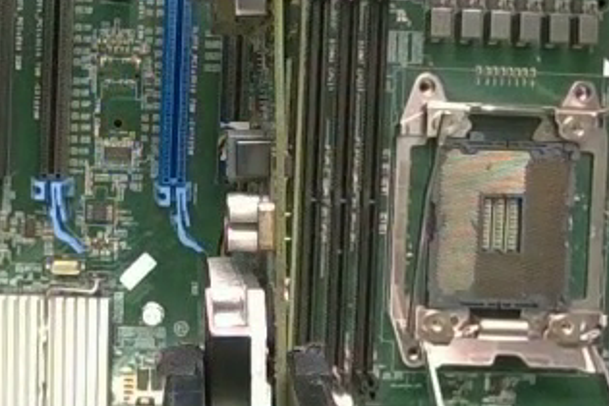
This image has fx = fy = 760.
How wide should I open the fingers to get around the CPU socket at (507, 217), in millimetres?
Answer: Approximately 77 millimetres.
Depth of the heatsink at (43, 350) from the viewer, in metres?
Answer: Approximately 0.261 metres.
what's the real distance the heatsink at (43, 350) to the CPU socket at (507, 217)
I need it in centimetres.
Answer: Approximately 16.8 centimetres.
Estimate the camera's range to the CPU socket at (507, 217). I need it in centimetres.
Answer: Approximately 26.8 centimetres.
